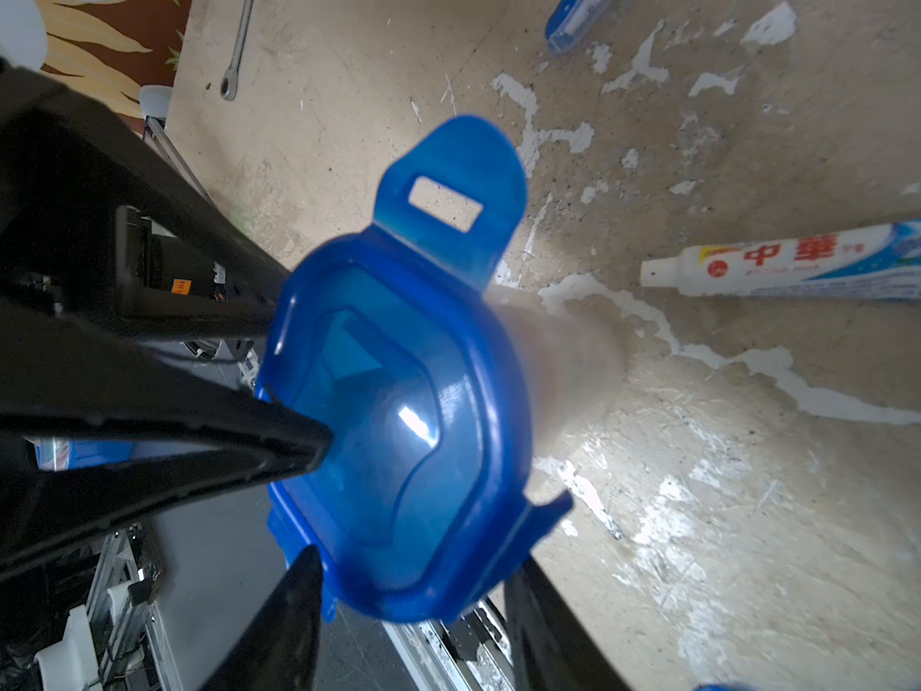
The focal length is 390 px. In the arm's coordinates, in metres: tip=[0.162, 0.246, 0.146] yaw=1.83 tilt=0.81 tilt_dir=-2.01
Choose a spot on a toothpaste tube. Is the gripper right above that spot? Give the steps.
Toothpaste tube: pixel (834, 272)
Where the gripper would land: (410, 566)
Offset right in the image ≈ 0.089 m
Offset up in the image ≈ 0.076 m
Image right, in the arm's axes = (cos(yaw), sin(yaw)) = (cos(1.83), sin(1.83)) = (-0.256, 0.967)
Image up, in the arm's axes = (-sin(yaw), cos(yaw)) = (-0.967, -0.256)
Move = offset right × image right + offset up × image up = 0.089 × (-0.256, 0.967) + 0.076 × (-0.967, -0.256) = (-0.096, 0.067) m
New position = tip + move = (0.162, 0.246) + (-0.096, 0.067) = (0.066, 0.313) m
Distance to move = √((-0.096)² + 0.067²) = 0.117 m
Lined up (within 0.02 m)? 0.117 ≥ 0.02, so no
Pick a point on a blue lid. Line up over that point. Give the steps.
Blue lid: pixel (389, 353)
Where the gripper would land: (410, 566)
Offset right in the image ≈ 0.003 m
Offset up in the image ≈ 0.049 m
Image right, in the arm's axes = (cos(yaw), sin(yaw)) = (cos(1.83), sin(1.83)) = (-0.256, 0.967)
Image up, in the arm's axes = (-sin(yaw), cos(yaw)) = (-0.967, -0.256)
Move = offset right × image right + offset up × image up = 0.003 × (-0.256, 0.967) + 0.049 × (-0.967, -0.256) = (-0.048, -0.010) m
New position = tip + move = (0.162, 0.246) + (-0.048, -0.010) = (0.114, 0.236) m
Distance to move = √((-0.048)² + (-0.010)²) = 0.049 m
Lined up before the move (within 0.02 m)? 0.049 ≥ 0.02, so no
